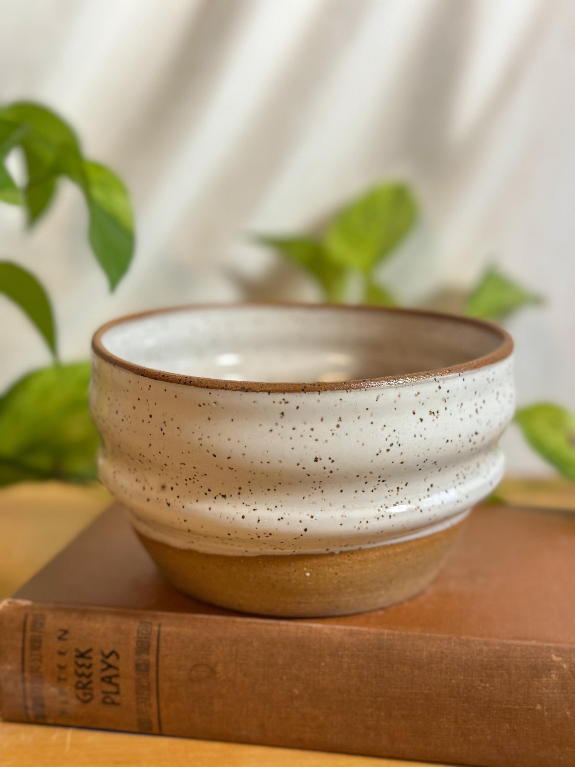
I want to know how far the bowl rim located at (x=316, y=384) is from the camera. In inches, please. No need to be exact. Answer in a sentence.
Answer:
The estimated depth of the bowl rim located at (x=316, y=384) from the camera is 17 in.
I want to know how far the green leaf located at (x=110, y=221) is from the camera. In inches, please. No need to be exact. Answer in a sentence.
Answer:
The estimated depth of the green leaf located at (x=110, y=221) from the camera is 22 in.
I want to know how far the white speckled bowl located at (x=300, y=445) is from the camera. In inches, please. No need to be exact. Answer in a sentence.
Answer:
The estimated depth of the white speckled bowl located at (x=300, y=445) from the camera is 17 in.
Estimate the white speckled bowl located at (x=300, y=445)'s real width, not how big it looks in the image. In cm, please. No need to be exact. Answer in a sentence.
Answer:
To fit around the white speckled bowl located at (x=300, y=445), the fingers should spread 15 cm.
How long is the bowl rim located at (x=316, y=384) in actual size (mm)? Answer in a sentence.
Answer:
From one end to the other, the bowl rim located at (x=316, y=384) is roughly 155 mm.
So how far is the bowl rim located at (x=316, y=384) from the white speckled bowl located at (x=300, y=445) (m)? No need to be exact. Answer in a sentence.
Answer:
The distance separating the bowl rim located at (x=316, y=384) and the white speckled bowl located at (x=300, y=445) is roughly 0.02 m.
